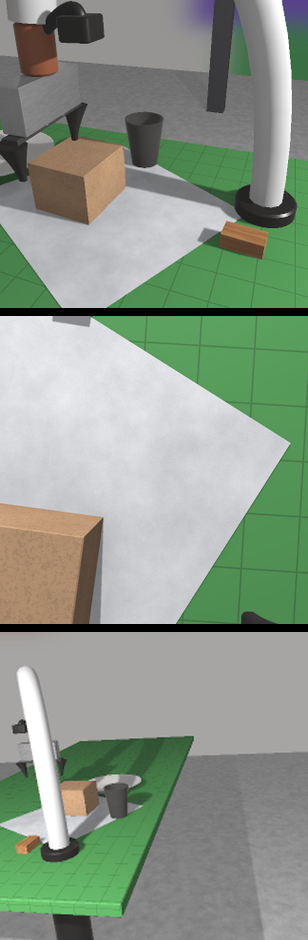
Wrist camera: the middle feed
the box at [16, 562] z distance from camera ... 6.9 inches.
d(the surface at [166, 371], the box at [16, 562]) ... 7.0 inches.
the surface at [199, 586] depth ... 10.2 inches.
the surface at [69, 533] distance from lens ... 7.1 inches.
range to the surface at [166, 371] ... 10.2 inches.
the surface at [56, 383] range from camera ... 10.1 inches.
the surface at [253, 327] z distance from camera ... 10.3 inches.
